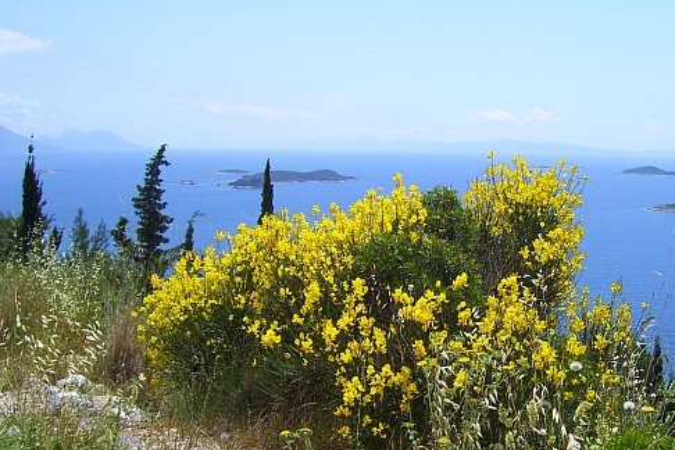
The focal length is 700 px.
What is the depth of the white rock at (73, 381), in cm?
512.5
